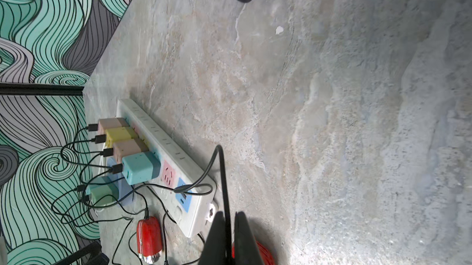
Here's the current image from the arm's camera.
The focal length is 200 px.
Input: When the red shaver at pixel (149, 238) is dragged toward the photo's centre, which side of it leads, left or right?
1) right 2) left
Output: 1) right
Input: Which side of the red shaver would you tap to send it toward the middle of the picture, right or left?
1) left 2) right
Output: 1) left
